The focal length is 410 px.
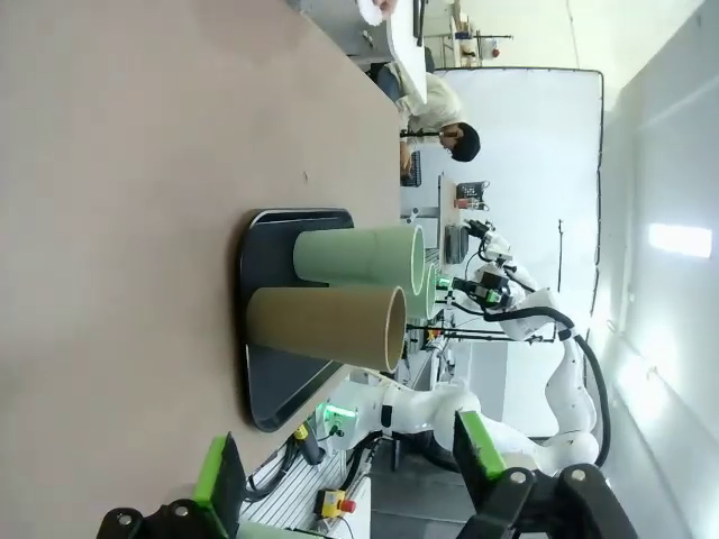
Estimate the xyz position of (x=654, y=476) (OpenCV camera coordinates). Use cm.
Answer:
(224.4, 153.9, 219.8)

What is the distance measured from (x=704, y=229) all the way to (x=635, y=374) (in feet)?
5.109

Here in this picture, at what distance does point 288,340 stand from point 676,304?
317.7 centimetres

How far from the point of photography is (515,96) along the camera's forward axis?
3043mm

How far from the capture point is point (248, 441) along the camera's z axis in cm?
43.2

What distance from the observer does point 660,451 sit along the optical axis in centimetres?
221.0

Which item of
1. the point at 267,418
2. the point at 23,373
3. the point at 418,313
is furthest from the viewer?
the point at 418,313

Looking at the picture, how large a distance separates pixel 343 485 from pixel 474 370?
167.3cm

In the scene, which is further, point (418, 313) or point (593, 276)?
point (593, 276)

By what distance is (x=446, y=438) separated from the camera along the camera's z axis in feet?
2.873

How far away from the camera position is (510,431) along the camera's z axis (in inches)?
35.08

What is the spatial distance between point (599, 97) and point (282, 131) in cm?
350.6

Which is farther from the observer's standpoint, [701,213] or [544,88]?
[544,88]

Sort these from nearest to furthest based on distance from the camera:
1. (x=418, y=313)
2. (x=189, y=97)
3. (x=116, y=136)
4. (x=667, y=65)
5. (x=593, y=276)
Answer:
(x=116, y=136)
(x=189, y=97)
(x=418, y=313)
(x=667, y=65)
(x=593, y=276)

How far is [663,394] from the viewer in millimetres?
2383

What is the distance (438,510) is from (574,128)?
367.8 cm

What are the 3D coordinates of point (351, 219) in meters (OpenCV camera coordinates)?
(-0.011, -0.091, 0.690)

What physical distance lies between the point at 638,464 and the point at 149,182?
12.228ft

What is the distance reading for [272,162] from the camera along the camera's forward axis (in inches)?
18.08

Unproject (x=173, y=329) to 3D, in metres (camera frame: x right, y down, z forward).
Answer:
(-0.157, 0.048, 0.322)

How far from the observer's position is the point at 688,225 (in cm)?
226.4

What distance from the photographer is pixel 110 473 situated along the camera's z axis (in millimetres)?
244

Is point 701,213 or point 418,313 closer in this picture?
point 418,313
